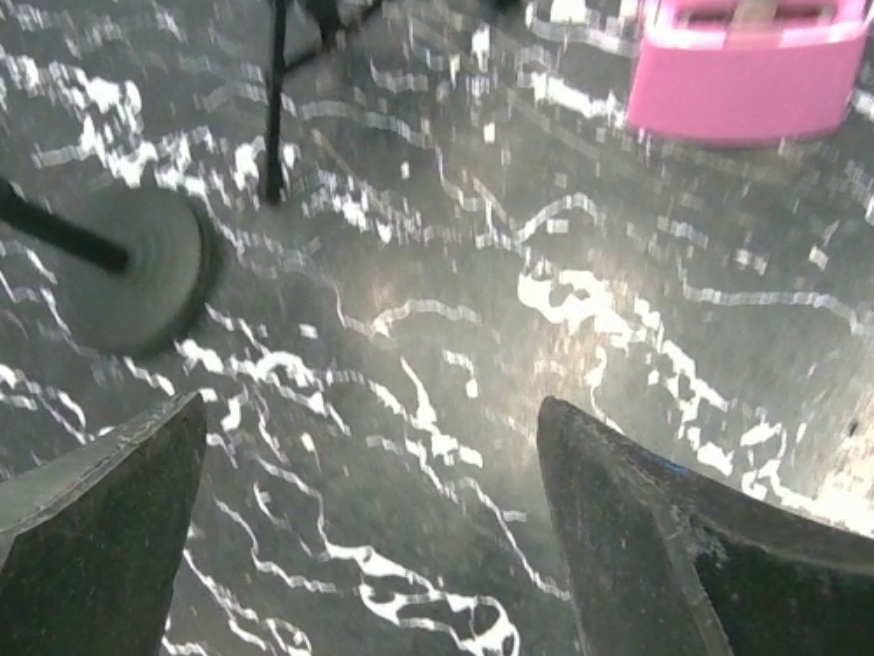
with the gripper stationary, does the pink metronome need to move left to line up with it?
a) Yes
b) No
a
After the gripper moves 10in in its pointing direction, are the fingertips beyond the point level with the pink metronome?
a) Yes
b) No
a
